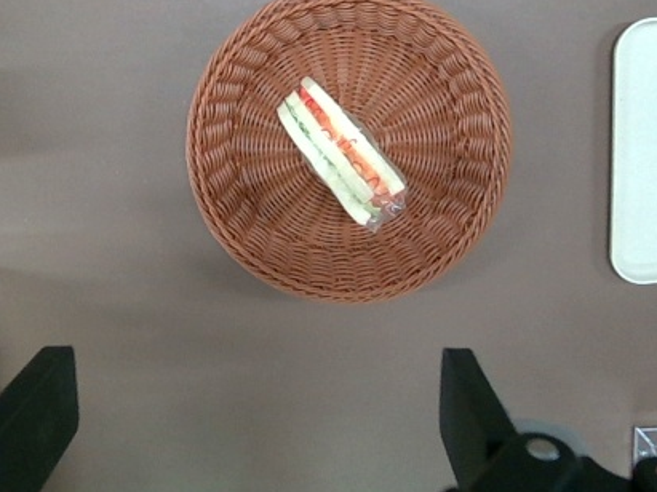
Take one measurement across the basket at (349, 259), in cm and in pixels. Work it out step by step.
True size ≈ 29.1 cm
Edge pixels: (187, 142), (510, 142)
Size in the image = 510 − 187 = 323 px
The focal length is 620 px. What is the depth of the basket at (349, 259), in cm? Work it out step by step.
Depth = focal length × true size ÷ size in the image = 620 × 29.1 ÷ 323 = 55.9 cm
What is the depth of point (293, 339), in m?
0.650
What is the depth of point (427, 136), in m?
0.601
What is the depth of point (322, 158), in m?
0.531
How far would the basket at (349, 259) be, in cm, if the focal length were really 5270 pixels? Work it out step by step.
Depth = focal length × true size ÷ size in the image = 5270 × 29.1 ÷ 323 = 474.8 cm
